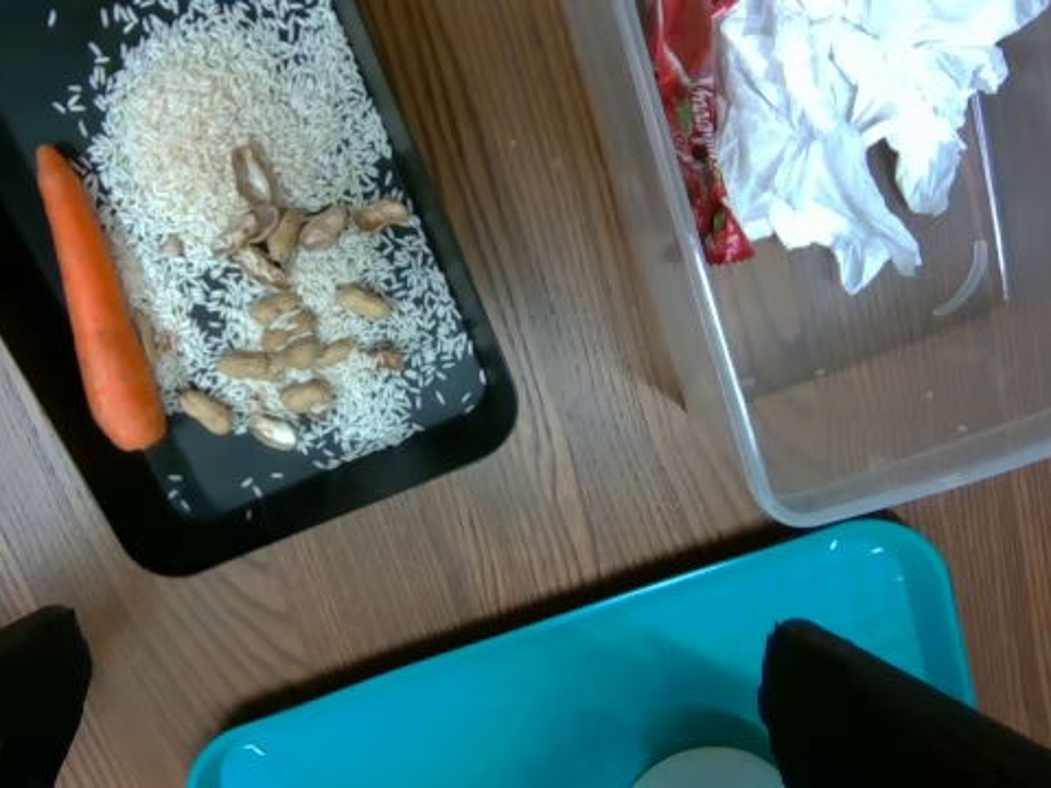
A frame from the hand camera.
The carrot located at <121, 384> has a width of 1 inch.
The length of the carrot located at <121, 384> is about 5 inches.
